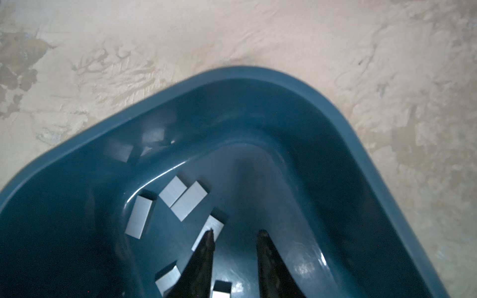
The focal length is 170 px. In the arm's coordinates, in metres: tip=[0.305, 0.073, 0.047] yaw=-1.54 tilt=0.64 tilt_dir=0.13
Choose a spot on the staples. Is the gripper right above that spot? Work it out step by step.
Staples: at (189, 201)
Where the gripper would land: (237, 228)
Gap right in the image ≈ -0.033 m
Gap up in the image ≈ 0.018 m
Image right, in the arm's axes = (cos(yaw), sin(yaw)) = (cos(-1.54), sin(-1.54)) = (0.031, -1.000)
Image up, in the arm's axes = (-sin(yaw), cos(yaw)) = (1.000, 0.031)
Move = gap right · image right + gap up · image up = -0.033 · (0.031, -1.000) + 0.018 · (1.000, 0.031) = (0.017, 0.034) m
New position = tip + move = (0.305, 0.073) + (0.017, 0.034) = (0.322, 0.107) m
Length of the move = √(0.017² + 0.034²) = 0.038 m
Lined up (within 0.02 m)? 0.038 ≥ 0.02, so no
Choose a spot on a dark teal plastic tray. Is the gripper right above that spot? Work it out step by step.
Dark teal plastic tray: at (258, 73)
Where the gripper would land: (237, 228)
Gap right in the image ≈ 0.013 m
Gap up in the image ≈ 0.075 m
Image right, in the arm's axes = (cos(yaw), sin(yaw)) = (cos(-1.54), sin(-1.54)) = (0.031, -1.000)
Image up, in the arm's axes = (-sin(yaw), cos(yaw)) = (1.000, 0.031)
Move = gap right · image right + gap up · image up = 0.013 · (0.031, -1.000) + 0.075 · (1.000, 0.031) = (0.075, -0.011) m
New position = tip + move = (0.305, 0.073) + (0.075, -0.011) = (0.380, 0.062) m
Length of the move = √(0.075² + (-0.011)²) = 0.076 m
Lined up (within 0.02 m)? 0.076 ≥ 0.02, so no
